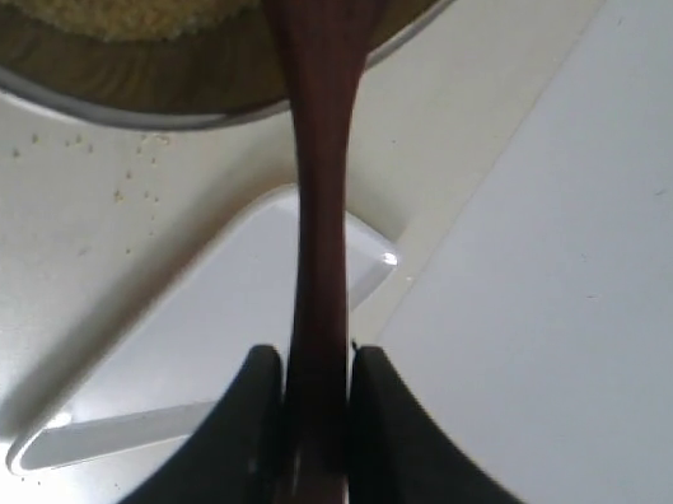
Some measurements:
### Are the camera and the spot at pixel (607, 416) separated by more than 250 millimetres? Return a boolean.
True

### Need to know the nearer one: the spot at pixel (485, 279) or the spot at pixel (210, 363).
The spot at pixel (210, 363).

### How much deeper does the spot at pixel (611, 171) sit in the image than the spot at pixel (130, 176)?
About 237 millimetres.

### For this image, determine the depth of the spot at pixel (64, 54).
About 88 millimetres.

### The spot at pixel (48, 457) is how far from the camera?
About 314 millimetres.

